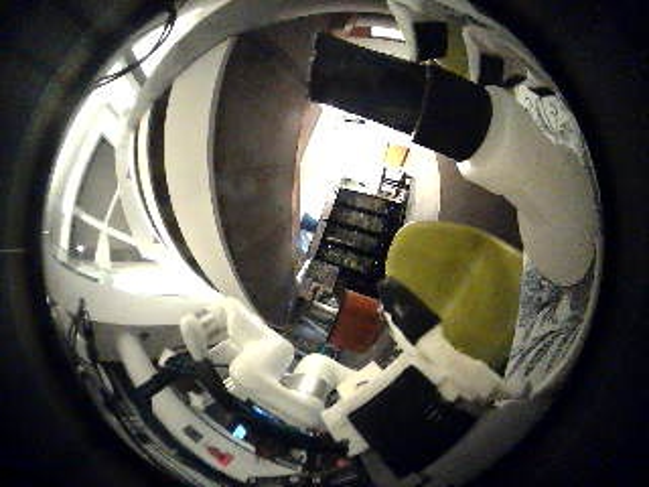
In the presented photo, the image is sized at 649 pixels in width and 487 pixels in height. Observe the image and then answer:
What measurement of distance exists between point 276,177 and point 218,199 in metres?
1.040

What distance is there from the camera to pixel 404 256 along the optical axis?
2.140 ft

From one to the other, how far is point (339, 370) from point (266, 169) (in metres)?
2.300

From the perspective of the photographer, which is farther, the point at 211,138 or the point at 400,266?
the point at 211,138

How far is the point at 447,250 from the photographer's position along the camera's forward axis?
1.746 ft

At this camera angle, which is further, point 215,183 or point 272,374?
point 215,183

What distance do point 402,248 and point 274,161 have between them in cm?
214.3

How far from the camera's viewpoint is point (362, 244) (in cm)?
378.7

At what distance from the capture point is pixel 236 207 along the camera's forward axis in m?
1.787

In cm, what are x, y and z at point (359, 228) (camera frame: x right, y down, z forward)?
(92.9, -28.3, 374.7)

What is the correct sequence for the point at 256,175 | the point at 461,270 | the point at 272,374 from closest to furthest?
1. the point at 272,374
2. the point at 461,270
3. the point at 256,175

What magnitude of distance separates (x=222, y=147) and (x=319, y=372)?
1863mm

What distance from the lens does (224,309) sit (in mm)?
348

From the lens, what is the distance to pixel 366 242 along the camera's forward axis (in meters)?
3.769

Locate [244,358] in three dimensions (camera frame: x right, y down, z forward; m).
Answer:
(-0.149, 0.226, 0.226)

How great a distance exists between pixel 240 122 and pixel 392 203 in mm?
3498

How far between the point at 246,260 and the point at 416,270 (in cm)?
236.3

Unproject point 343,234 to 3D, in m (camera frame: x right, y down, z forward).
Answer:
(0.540, -0.135, 3.878)

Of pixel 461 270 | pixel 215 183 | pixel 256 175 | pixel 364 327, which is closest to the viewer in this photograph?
pixel 461 270

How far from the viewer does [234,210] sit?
1767mm

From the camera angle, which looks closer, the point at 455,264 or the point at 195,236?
the point at 455,264

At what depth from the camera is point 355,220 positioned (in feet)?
12.551

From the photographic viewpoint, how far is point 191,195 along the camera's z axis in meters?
1.517
